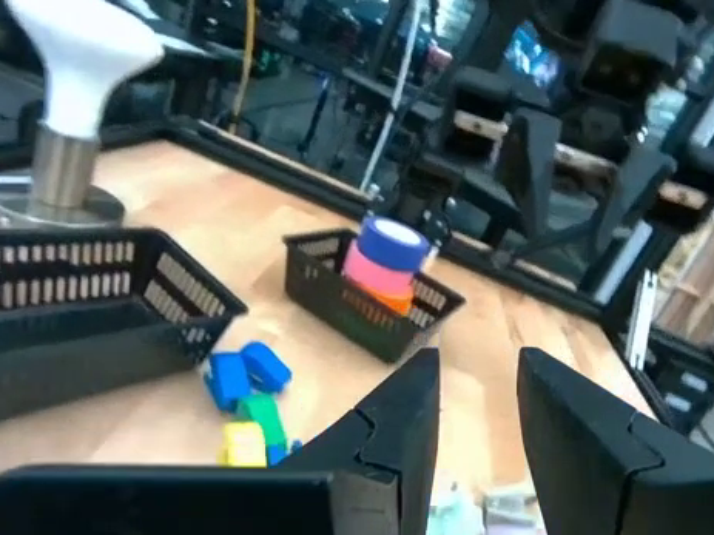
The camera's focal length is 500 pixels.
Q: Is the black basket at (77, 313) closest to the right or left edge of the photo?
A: Left
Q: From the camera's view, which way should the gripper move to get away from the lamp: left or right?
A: Right
